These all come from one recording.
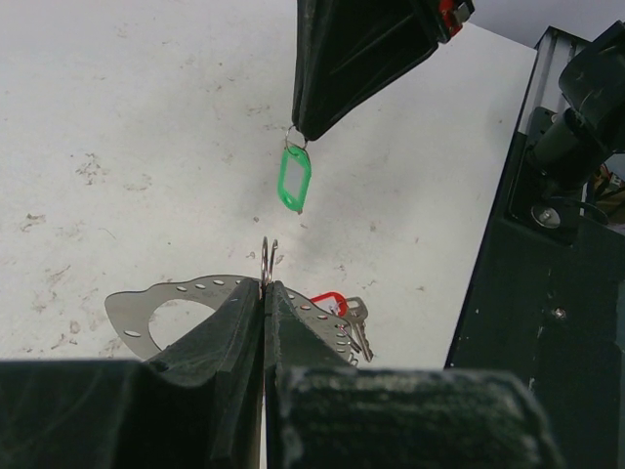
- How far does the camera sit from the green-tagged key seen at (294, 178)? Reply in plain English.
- The depth is 9.8 inches.
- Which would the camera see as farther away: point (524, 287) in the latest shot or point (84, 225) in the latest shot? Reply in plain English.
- Point (524, 287) in the latest shot is the more distant one.
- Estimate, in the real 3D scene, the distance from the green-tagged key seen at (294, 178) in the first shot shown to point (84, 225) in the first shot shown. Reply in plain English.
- Somewhere around 8.0 inches.
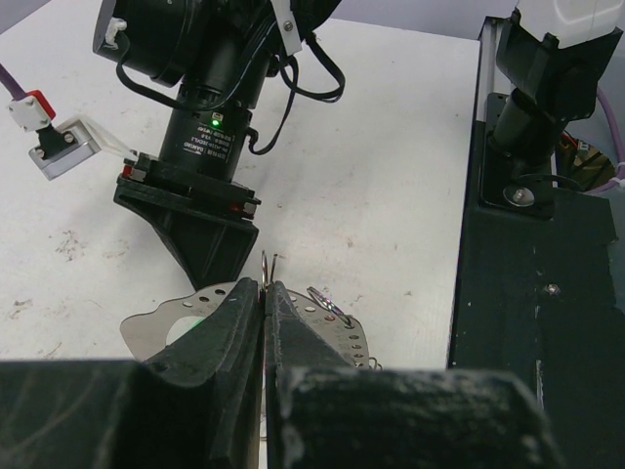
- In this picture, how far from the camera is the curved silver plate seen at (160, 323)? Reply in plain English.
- Somewhere near 7.5 inches.
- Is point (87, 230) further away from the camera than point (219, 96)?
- Yes
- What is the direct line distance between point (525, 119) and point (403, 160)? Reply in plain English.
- The distance is about 4.8 inches.
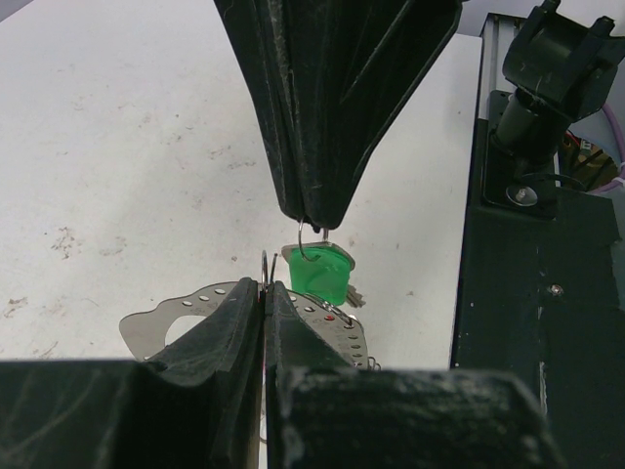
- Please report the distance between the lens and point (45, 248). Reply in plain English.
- That's 14.5 inches.
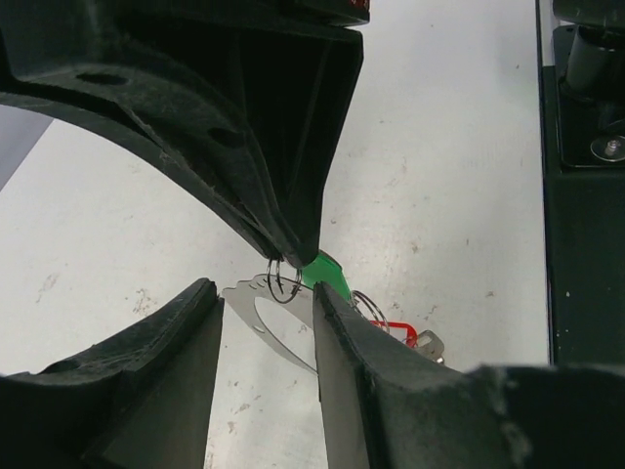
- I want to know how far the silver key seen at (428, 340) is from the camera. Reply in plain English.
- Close to 12.8 inches.
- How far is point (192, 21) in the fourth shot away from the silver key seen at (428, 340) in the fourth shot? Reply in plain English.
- Around 11.8 inches.
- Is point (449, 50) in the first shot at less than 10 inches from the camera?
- No
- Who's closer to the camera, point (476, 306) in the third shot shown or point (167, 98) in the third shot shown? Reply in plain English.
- Closer: point (476, 306) in the third shot shown
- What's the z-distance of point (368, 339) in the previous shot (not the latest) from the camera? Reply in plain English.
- I'd say 13.4 inches.
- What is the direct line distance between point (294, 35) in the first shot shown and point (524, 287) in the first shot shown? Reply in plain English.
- About 15.8 inches apart.
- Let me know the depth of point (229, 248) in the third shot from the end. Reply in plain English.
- It's 12.2 inches away.
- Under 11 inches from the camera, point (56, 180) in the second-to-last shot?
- No
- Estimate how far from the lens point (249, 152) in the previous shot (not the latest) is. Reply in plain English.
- I'd estimate 18.2 inches.
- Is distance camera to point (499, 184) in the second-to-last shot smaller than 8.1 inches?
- No
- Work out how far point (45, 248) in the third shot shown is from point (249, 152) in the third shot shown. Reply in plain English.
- The distance is about 8.8 inches.
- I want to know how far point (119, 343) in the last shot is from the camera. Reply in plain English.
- The depth is 3.3 inches.
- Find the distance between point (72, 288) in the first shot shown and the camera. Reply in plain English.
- That's 12.2 inches.
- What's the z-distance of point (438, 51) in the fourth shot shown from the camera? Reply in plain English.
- 20.4 inches from the camera.
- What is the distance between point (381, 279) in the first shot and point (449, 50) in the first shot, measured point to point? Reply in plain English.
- I get 15.3 inches.
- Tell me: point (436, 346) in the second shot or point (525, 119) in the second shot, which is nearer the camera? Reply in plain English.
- Point (436, 346) in the second shot is nearer the lens.
